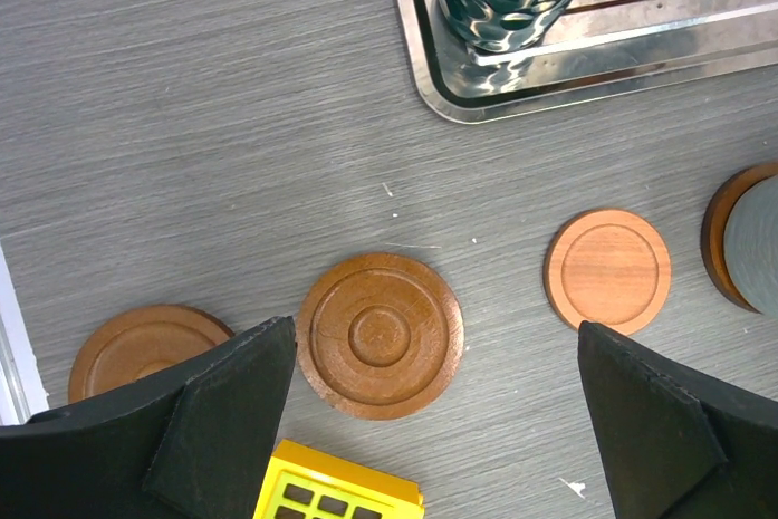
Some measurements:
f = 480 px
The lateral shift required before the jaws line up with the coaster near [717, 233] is 193 mm right.
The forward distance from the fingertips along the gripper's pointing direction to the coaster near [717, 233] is 151 mm.
